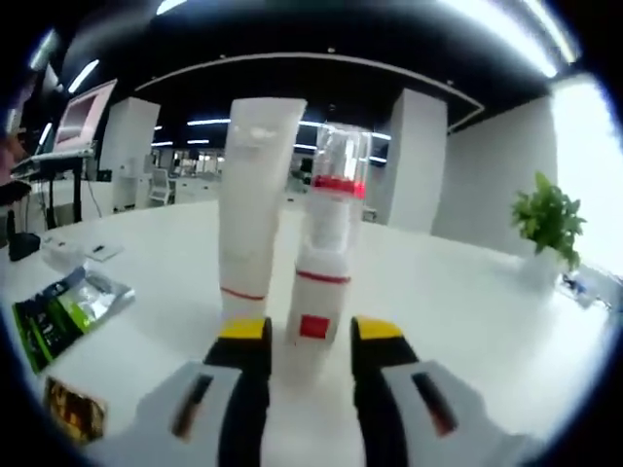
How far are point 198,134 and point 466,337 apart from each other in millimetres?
5800

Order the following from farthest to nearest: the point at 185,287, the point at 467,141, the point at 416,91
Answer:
the point at 467,141
the point at 416,91
the point at 185,287

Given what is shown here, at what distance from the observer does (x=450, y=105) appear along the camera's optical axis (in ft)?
7.21

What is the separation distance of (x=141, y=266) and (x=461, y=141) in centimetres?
405.6

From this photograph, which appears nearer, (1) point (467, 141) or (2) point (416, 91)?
(2) point (416, 91)

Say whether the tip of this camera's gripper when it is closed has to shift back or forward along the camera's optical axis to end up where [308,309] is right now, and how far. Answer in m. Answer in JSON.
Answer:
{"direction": "back", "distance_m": 0.030}

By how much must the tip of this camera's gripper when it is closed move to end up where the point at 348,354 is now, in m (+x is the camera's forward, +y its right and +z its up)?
(0.015, 0.020, -0.046)

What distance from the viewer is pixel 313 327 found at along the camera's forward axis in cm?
9.9

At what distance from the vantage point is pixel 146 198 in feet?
8.71

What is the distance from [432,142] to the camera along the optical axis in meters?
2.26

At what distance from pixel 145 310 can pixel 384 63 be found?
9.628 ft

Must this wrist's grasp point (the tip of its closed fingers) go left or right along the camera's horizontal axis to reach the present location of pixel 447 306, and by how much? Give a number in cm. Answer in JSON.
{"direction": "right", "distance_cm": 18.5}

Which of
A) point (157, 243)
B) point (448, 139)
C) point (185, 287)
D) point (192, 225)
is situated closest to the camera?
point (185, 287)

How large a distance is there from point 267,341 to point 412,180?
2.79 meters

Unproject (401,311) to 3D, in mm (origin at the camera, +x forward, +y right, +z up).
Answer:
(215, 110, -98)

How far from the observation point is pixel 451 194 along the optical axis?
9.559ft

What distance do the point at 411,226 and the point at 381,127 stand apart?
273.3 cm

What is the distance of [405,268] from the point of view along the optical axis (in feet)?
1.24

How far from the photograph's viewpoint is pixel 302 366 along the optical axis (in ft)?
0.41

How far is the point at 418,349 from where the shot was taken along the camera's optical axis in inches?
5.83

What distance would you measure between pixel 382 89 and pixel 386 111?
0.78 m

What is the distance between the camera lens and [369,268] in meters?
0.35

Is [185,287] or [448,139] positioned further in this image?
[448,139]

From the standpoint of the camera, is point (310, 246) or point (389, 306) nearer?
point (310, 246)

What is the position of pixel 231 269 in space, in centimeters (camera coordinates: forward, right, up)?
(14.5, -6.0, -2.9)

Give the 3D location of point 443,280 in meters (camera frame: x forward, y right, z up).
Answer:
(0.334, 0.263, -0.099)

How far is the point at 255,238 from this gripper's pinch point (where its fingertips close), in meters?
0.07
